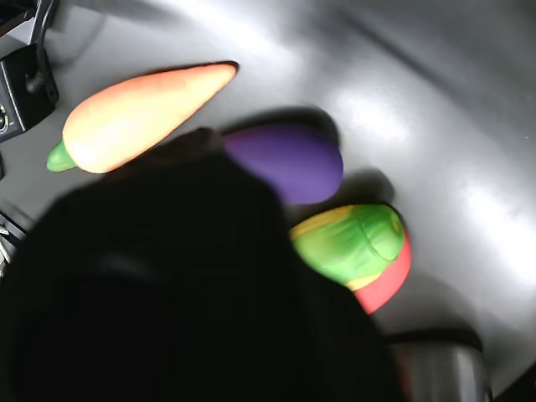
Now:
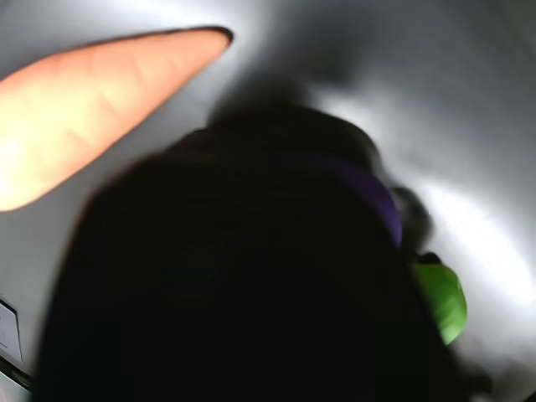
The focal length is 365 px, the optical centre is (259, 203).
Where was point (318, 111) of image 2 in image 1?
[293, 107]
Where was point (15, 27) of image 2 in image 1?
[103, 56]
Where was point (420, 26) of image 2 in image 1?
[350, 50]
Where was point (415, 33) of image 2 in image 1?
[347, 54]
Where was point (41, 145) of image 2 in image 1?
[131, 128]
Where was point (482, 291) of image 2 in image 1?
[441, 239]
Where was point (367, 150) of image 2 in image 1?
[326, 129]
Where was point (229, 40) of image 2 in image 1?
[236, 69]
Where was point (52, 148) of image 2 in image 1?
[138, 130]
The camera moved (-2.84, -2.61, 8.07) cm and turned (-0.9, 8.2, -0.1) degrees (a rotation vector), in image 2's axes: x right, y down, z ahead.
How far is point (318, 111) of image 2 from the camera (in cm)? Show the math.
Match in image 1: (293, 107)
Lens distortion: small
Corrected for the turn = (293, 107) rotated by (0.9, -8.2, 0.1) degrees = (241, 101)
Parallax in x = 241 - 318 = -77 px
Pixels from centre = 241 - 259 = -18 px
Depth = (focal length · move right - pixels from centre · move ahead) / parallax = (365 · (-2.84) - (-18) · 8.07) / (-77) = (-1036.6 - (-145.26)) / (-77) = -891.34 / (-77) = 11.6 cm
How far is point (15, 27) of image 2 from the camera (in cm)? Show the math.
Match in image 1: (103, 56)
Lens distortion: too large to triangulate
Depth ≈ 10.0 cm
